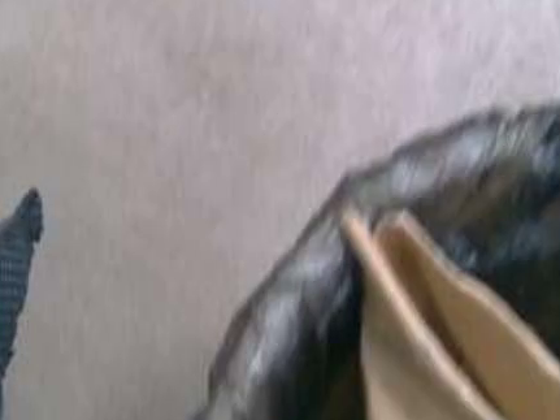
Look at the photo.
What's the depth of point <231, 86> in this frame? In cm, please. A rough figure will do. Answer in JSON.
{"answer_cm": 55}

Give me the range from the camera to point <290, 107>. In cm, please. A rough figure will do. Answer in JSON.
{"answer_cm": 54}

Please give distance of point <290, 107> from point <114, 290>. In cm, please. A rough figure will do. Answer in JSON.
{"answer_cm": 19}

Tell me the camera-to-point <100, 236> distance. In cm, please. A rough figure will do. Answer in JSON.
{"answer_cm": 50}

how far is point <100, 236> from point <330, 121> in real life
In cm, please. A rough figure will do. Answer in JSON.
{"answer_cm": 20}

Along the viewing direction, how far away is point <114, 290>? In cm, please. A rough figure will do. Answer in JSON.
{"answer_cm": 48}

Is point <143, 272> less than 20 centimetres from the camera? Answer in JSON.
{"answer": false}

